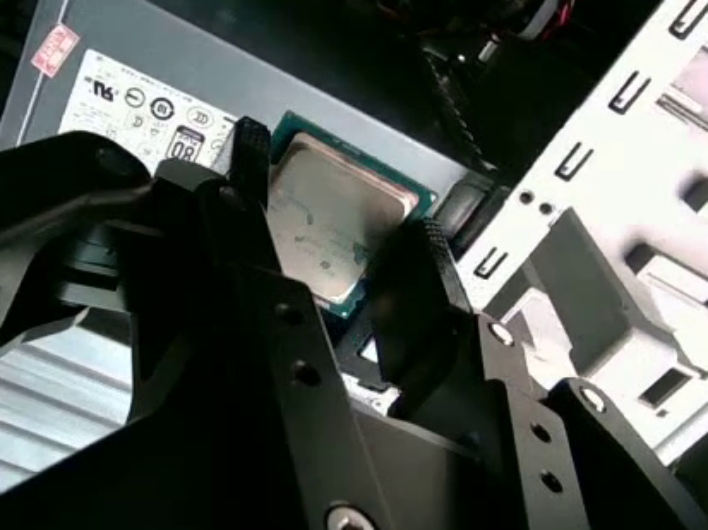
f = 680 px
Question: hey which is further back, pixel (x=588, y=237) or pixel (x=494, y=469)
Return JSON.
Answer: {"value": "pixel (x=588, y=237)"}

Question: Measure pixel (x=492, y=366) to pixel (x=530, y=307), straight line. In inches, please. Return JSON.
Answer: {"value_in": 12.8}

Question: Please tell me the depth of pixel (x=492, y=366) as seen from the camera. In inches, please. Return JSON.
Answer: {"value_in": 4.4}

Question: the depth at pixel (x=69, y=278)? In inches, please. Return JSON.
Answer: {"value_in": 4.0}

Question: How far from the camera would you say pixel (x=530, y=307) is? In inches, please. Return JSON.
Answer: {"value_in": 16.8}

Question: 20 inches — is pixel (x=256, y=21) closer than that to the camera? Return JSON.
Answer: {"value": true}

